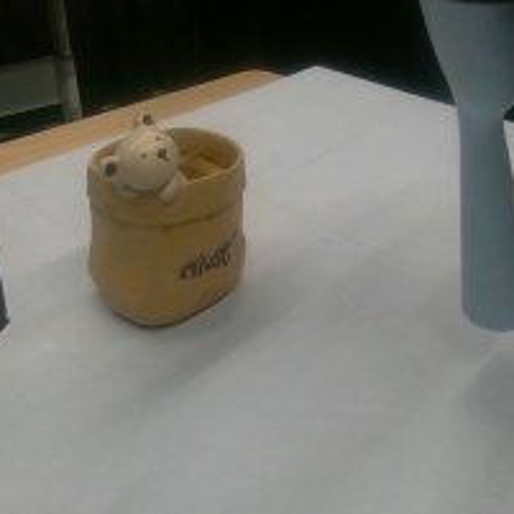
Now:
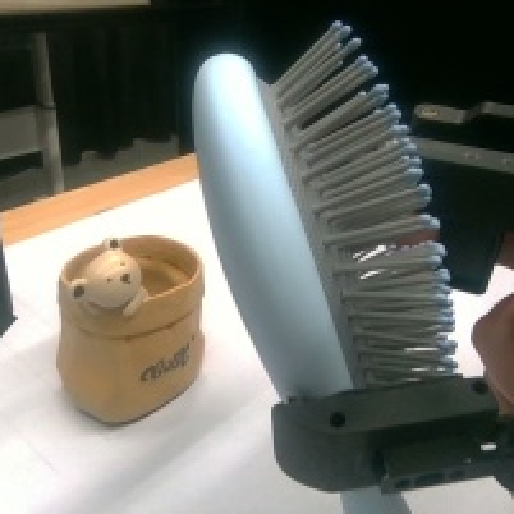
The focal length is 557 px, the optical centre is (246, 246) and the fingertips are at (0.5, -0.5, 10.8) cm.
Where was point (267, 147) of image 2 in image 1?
out of view
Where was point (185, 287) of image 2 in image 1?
[227, 173]
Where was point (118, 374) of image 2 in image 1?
[156, 269]
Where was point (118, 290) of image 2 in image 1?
[155, 168]
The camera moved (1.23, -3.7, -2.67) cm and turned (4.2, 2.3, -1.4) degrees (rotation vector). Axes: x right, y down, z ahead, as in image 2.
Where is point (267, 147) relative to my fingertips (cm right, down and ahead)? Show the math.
Match in image 1: out of view, so can't triangulate
Depth ≈ 9.6 cm
Right of the camera = (x − centre x) × depth / focal length = (267 − 246) × 9.6 / 557 = 0.4 cm
Down from the camera = (y − centre y) × depth / focal length = (147 − 246) × 9.6 / 557 = -1.7 cm
Offset = (right, down, depth) − fingertips = (0.4, -1.7, 9.6) − (0.5, -0.5, 10.8) = (-0.1, -1.2, -1.2) cm
Between the fingers? maybe
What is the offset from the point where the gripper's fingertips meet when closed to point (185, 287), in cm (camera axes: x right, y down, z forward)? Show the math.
Match in image 1: (227, 173)
Lens distortion: small
With the camera's turn undone = (227, 173) rotated by (-4.2, -2.3, 1.4) degrees = (206, 213)
Parallax in y = 213 − 287 = -74 px
Pixels from centre = 213 − 246 = -33 px
Depth = (focal length × move down − pixels from centre × move ahead) / parallax = (557 × (-3.7) − (-33) × (-2.67)) / (-74) = (-2060.9 − 88.11) / (-74) = -2149.01 / (-74) = 29.0 cm
Right of the camera = (x − centre x) × depth / focal length = (185 − 246) × 29.0 / 557 = -3.2 cm
Down from the camera = (y − centre y) × depth / focal length = (287 − 246) × 29.0 / 557 = 2.1 cm
Offset = (right, down, depth) − fingertips = (-3.2, 2.1, 29.0) − (0.5, -0.5, 10.8) = (-3.7, 2.6, 18.2) cm
Between the fingers? no
